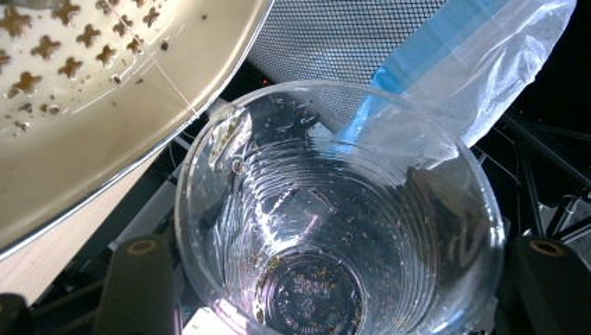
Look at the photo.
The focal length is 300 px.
From the viewpoint of this photo, point x=526, y=268 is 63mm away.
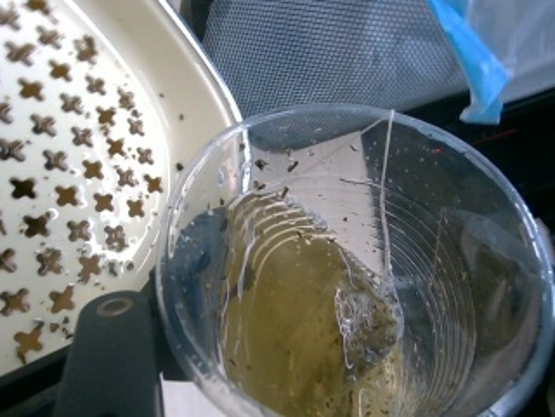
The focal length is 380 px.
From the viewpoint of this photo, point x=550, y=158 is 1511mm away.
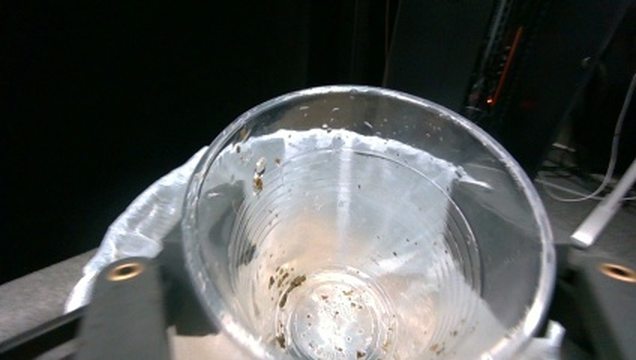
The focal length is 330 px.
From the viewpoint of this photo, point x=158, y=131 is 948mm away.
